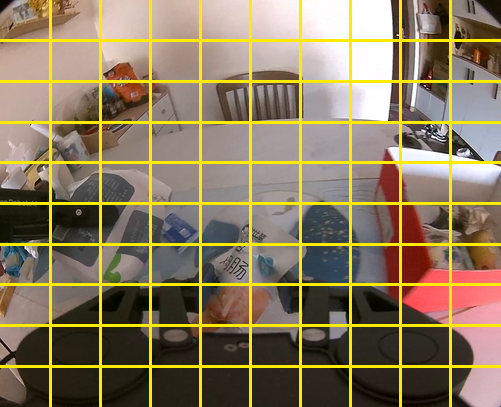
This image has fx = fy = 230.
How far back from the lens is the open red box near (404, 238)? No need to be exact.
0.22 meters.
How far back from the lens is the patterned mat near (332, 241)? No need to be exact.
0.33 meters.
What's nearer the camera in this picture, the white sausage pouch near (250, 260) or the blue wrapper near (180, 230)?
The white sausage pouch.
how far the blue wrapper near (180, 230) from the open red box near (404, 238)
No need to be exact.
0.32 meters.
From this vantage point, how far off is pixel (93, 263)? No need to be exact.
0.14 meters.
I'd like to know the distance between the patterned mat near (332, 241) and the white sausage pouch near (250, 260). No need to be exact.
0.23 meters.
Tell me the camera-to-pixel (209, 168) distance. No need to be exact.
0.51 meters.
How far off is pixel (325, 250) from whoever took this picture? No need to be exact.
0.32 meters.
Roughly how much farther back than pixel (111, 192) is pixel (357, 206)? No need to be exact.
0.19 meters.
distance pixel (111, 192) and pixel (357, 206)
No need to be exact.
0.36 meters.
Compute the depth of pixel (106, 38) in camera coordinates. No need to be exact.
0.87 meters.
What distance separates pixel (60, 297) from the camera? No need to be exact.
0.31 meters.
